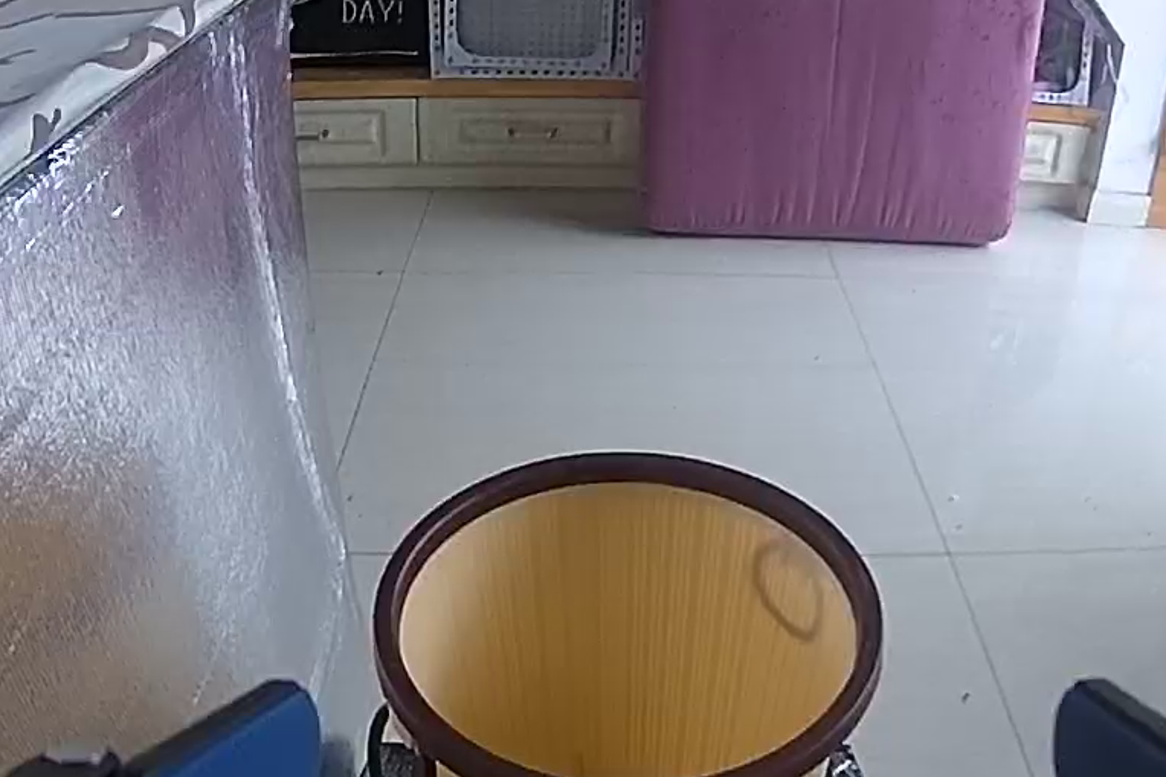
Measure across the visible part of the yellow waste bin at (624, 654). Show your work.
Actual size ≈ 20.0 cm
Edge pixels: (399, 724), (853, 724)
Size in the image = 853 − 399 = 454 px
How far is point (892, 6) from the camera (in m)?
1.95
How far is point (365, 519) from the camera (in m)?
1.40
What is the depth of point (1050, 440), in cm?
164.7
